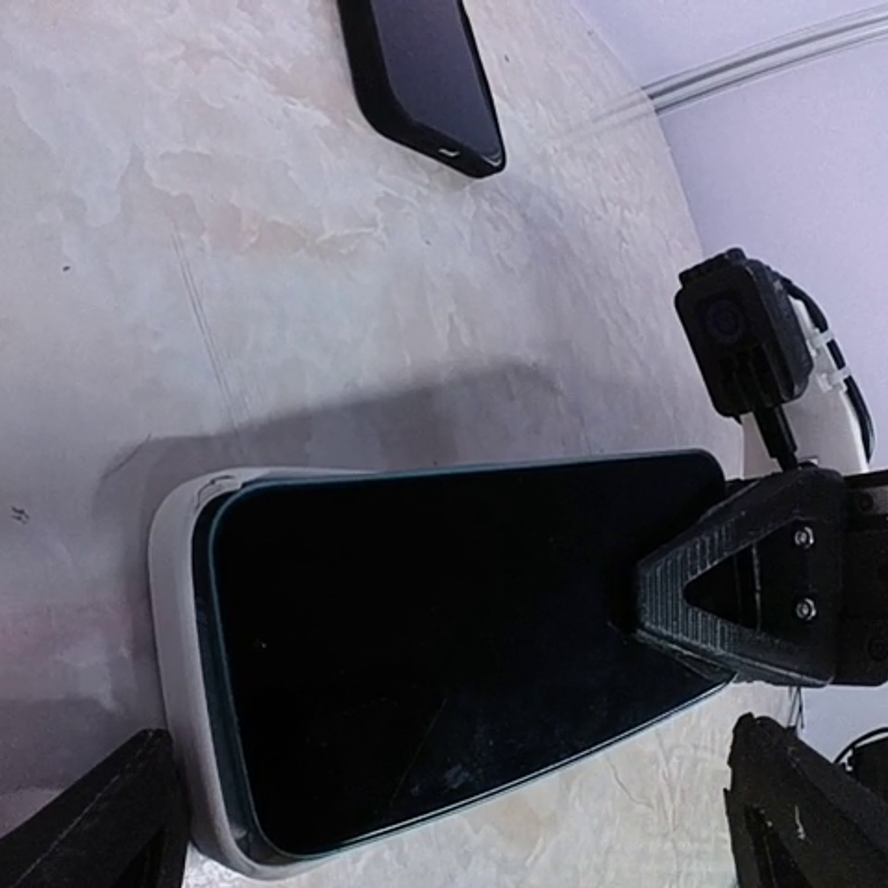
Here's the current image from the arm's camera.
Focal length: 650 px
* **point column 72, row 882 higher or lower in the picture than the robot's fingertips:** Lower
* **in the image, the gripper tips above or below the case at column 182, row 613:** Below
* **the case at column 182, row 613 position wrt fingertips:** Left: 1.8 in, then up: 0.7 in, then forward: 0.6 in
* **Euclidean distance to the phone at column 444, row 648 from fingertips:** 1.2 in
